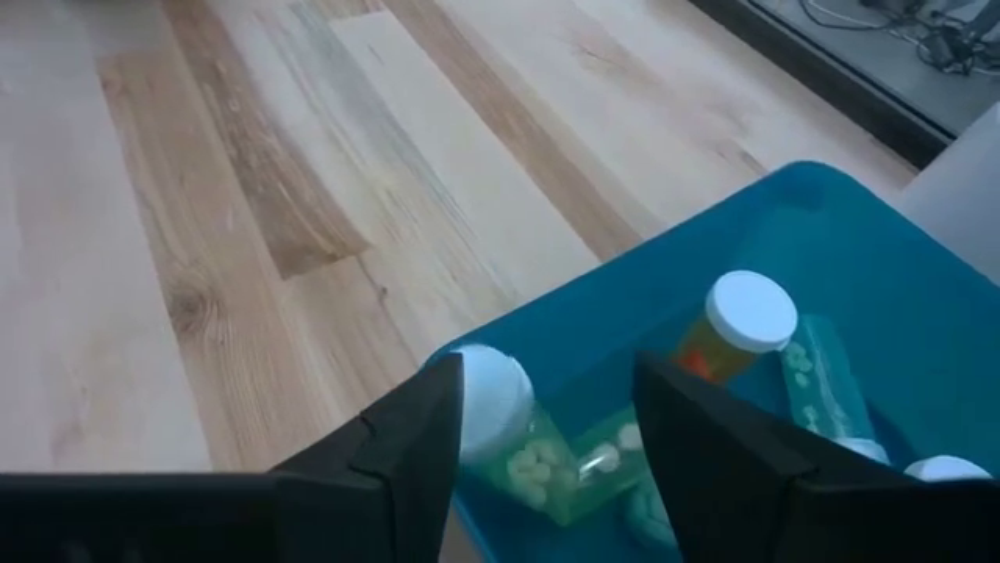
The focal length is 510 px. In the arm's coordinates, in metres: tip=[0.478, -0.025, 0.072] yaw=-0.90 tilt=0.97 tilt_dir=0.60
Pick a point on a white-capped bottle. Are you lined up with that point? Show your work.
White-capped bottle: pixel (496, 401)
Spot straight below the gripper: (544, 391)
Offset right in the picture: about -0.011 m
Offset up in the picture: about -0.003 m
Picture right, in the arm's axes = (cos(yaw), sin(yaw)) = (cos(-0.90), sin(-0.90)) = (0.622, -0.783)
Picture up, in the arm's axes = (-sin(yaw), cos(yaw)) = (0.783, 0.622)
Move = offset right * picture right + offset up * picture up = -0.011 * (0.622, -0.783) + (-0.003) * (0.783, 0.622) = (-0.009, 0.007) m
Goal = tip + move = (0.478, -0.025) + (-0.009, 0.007) = (0.469, -0.018) m
Distance to move = sqrt((-0.009)^2 + 0.007^2) = 0.011 m
Lined up (within 0.02 m)? 0.011 < 0.02, so yes
